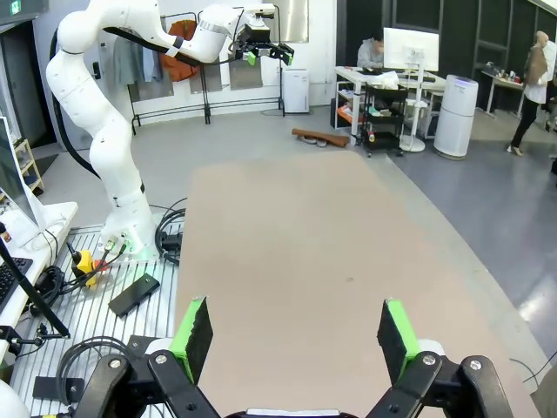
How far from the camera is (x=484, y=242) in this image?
77.46 inches

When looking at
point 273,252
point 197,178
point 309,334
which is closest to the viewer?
point 309,334

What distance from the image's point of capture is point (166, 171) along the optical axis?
2870 millimetres

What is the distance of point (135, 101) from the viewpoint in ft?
12.388

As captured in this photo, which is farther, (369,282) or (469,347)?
(369,282)

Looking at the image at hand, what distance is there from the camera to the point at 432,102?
309.9 cm

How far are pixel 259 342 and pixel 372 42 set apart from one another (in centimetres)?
362.8

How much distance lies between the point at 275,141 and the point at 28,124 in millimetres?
3537

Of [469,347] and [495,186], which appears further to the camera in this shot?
[495,186]

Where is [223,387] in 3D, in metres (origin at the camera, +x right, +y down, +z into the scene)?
(-0.089, 0.270, 0.447)

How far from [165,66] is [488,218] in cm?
391.6

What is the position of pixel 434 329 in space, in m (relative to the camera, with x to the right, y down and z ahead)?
(0.290, 0.210, 0.513)

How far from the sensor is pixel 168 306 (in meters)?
0.765

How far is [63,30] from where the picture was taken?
506 millimetres

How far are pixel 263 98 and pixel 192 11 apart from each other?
153.0cm

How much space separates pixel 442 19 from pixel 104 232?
499.7 cm

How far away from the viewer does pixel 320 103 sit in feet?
14.206

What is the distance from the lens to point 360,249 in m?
0.700

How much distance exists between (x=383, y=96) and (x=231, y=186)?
2.422 m

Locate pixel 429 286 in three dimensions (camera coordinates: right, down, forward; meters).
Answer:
(0.314, 0.144, 0.598)

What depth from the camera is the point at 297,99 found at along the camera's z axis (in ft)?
12.928

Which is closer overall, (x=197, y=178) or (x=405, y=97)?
(x=197, y=178)

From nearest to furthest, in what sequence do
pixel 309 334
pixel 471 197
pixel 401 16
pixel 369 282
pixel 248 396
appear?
pixel 248 396 → pixel 309 334 → pixel 369 282 → pixel 471 197 → pixel 401 16
